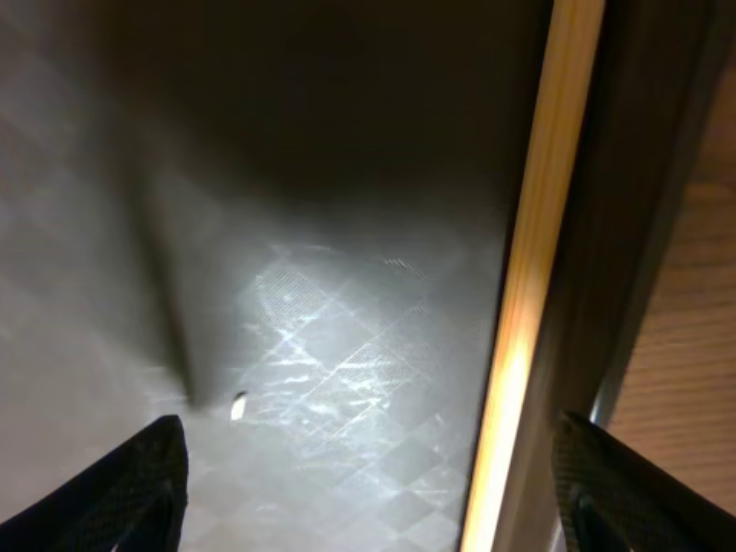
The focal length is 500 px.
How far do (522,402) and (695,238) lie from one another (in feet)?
0.163

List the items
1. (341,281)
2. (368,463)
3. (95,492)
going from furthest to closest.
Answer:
(368,463) → (341,281) → (95,492)

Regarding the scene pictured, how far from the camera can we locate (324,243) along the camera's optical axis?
0.302 ft

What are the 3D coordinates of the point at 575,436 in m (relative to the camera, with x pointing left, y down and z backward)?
(-0.034, 0.026, -0.081)

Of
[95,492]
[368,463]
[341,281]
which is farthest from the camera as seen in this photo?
[368,463]

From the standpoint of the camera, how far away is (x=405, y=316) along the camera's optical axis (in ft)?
0.329

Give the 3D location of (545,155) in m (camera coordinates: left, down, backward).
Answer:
(-0.031, -0.021, -0.087)

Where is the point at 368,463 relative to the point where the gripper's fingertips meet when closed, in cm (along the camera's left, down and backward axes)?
(0.1, 1.0, -2.3)

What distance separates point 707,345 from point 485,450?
56 millimetres

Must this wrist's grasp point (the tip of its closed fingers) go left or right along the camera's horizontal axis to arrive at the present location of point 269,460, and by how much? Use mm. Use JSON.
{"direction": "left", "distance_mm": 24}

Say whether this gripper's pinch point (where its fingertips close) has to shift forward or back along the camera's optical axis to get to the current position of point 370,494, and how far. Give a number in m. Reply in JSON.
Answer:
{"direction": "forward", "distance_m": 0.028}

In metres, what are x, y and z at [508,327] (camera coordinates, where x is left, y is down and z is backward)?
(-0.029, 0.011, -0.103)

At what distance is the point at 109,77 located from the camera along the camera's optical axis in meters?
0.077

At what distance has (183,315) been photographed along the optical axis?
0.318 ft

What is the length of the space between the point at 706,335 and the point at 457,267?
0.063 metres

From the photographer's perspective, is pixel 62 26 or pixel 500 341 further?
pixel 500 341

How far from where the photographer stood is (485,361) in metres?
0.107

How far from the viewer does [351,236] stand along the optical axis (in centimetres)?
9.2

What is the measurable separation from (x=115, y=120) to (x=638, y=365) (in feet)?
0.386

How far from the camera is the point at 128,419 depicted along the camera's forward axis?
0.353ft

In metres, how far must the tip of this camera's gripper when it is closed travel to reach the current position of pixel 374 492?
0.034

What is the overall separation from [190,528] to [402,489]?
0.054 m

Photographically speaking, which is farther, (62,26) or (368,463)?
(368,463)

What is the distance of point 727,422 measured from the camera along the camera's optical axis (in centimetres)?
12.3

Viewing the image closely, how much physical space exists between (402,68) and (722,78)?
0.057 meters

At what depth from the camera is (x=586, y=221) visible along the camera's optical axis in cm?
9.4

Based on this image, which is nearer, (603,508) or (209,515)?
(603,508)
